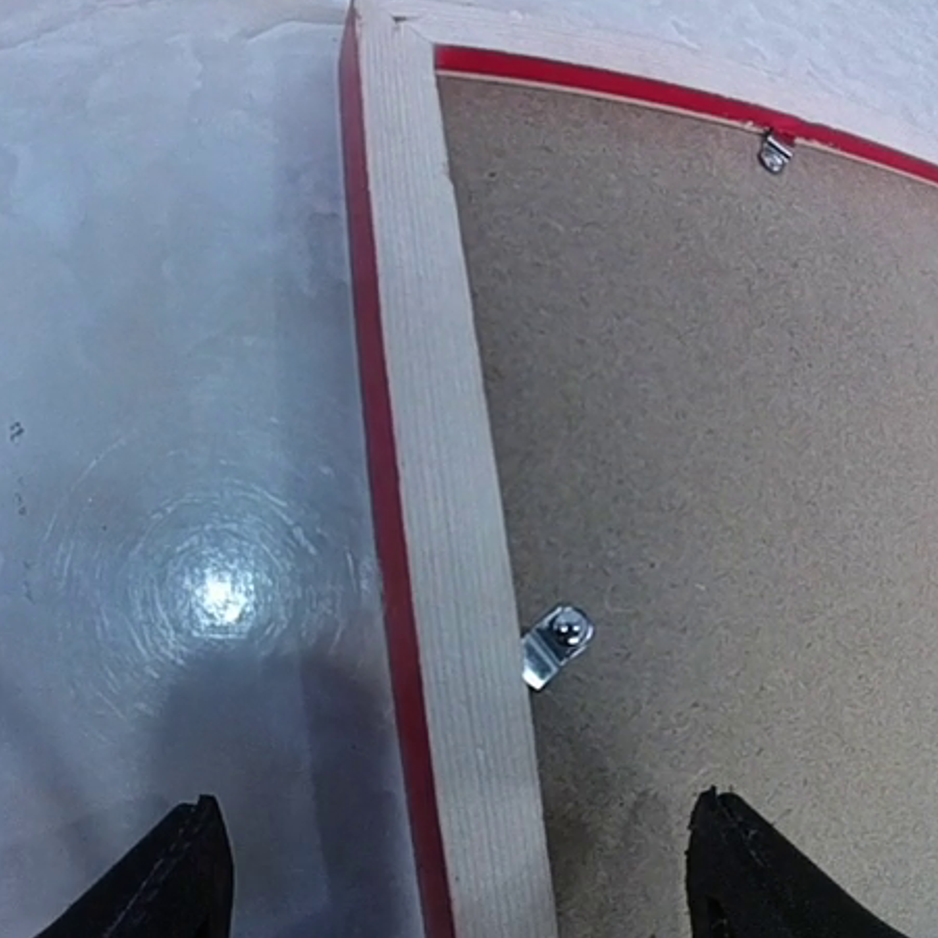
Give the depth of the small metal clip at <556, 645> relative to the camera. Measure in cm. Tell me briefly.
Estimated at 11.6 centimeters.

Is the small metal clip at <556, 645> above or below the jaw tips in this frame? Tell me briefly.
In the frame, the small metal clip at <556, 645> is above the jaw tips.

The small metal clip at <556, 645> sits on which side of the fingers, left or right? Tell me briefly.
From what I can see, right.

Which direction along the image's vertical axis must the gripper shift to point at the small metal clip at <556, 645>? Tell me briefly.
Needs to go up.

